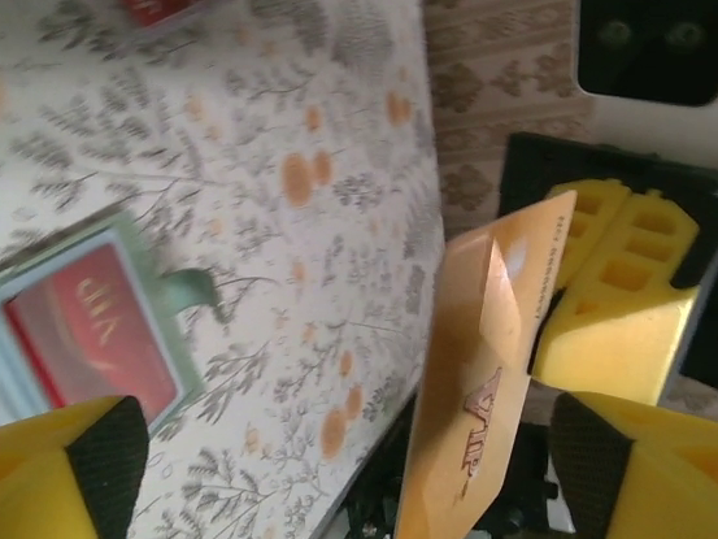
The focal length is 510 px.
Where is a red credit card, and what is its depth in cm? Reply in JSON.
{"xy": [81, 325], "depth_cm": 20.6}
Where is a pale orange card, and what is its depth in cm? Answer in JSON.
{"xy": [496, 279], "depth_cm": 9.1}
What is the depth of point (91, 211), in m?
0.221
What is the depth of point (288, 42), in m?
0.367
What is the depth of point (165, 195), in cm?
25.9
